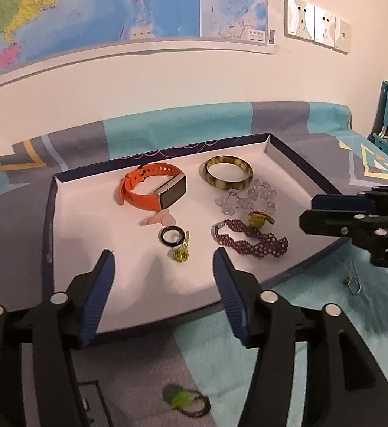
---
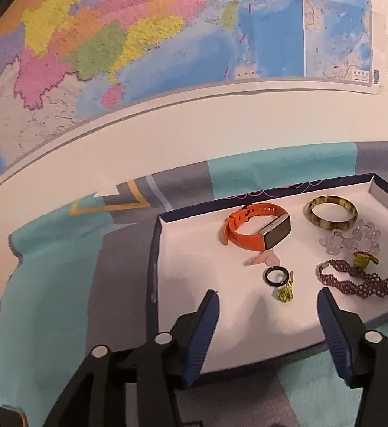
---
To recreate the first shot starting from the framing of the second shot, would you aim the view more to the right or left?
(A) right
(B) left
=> A
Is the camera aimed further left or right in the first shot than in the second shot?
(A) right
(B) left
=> A
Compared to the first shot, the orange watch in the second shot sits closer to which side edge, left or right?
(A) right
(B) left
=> A
